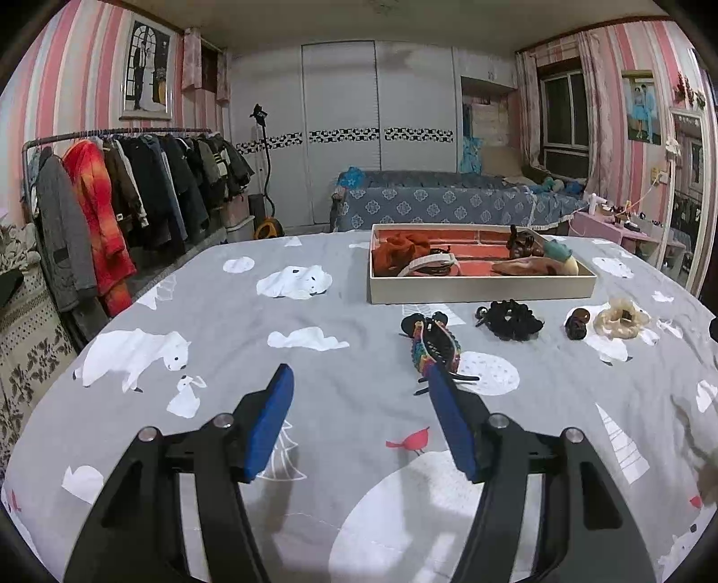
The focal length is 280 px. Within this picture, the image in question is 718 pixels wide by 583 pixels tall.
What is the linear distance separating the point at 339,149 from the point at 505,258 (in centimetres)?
326.6

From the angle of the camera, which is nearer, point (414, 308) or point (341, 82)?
point (414, 308)

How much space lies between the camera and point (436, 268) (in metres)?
0.329

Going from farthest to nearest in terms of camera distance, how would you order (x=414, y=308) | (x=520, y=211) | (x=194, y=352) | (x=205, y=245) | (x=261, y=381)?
1. (x=205, y=245)
2. (x=520, y=211)
3. (x=414, y=308)
4. (x=194, y=352)
5. (x=261, y=381)

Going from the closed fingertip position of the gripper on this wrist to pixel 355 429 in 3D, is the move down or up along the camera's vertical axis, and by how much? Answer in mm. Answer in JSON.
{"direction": "down", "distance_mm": 58}

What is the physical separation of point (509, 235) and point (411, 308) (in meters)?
0.339

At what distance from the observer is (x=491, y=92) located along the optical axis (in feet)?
9.205

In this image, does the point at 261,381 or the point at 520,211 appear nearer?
the point at 261,381

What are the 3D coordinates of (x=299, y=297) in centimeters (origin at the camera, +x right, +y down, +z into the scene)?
(-7.6, 0.3, 34.6)

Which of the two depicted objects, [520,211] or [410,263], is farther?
[520,211]

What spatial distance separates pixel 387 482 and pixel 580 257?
0.532 metres

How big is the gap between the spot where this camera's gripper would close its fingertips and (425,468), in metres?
0.083

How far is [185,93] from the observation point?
1796 millimetres

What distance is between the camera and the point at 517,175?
308.3 cm

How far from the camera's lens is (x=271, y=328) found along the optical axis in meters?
0.286

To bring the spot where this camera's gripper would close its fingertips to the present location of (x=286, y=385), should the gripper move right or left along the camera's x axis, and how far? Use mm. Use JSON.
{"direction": "left", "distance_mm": 31}

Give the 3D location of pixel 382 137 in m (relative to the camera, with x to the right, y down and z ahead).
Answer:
(0.281, -1.983, 3.066)

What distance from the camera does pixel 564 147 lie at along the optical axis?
2.265m

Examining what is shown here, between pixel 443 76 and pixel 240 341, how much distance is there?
12.774ft

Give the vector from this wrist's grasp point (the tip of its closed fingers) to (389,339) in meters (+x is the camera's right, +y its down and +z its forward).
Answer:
(0.029, 0.009, 0.134)

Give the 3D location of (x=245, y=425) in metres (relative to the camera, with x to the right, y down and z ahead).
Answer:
(-0.035, 0.040, 0.073)

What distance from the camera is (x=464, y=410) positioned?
8.1cm

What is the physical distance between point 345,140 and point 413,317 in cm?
343.7

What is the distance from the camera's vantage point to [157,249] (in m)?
1.398

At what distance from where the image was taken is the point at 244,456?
6.1 cm

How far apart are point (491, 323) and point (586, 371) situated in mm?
118

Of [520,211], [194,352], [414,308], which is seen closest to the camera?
[194,352]
